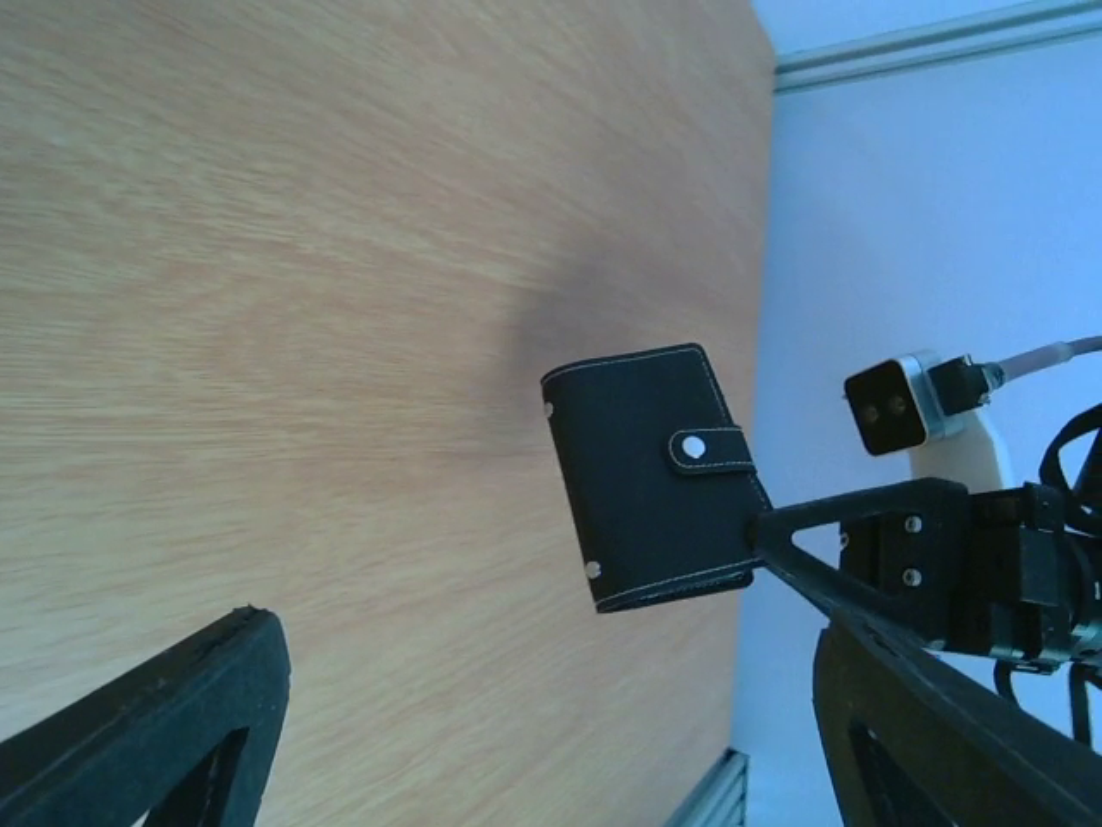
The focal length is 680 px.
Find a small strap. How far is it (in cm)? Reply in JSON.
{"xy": [694, 448], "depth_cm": 27.5}
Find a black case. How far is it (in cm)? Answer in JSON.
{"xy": [663, 516], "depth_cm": 26.5}
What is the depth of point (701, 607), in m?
0.580
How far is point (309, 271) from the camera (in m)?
0.227
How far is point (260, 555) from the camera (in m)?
0.217
